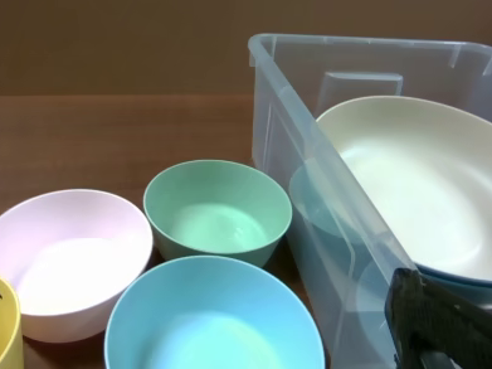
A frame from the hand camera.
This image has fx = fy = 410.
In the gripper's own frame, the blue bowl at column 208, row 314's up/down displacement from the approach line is 15.5cm down.
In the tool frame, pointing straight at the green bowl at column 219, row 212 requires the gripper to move down.
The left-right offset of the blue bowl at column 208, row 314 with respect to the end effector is 1.0cm to the right.
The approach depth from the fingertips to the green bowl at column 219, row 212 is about 24.4cm.
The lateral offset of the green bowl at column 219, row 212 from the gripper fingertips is 2.4cm to the right.
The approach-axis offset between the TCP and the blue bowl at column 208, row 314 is 12.8cm.
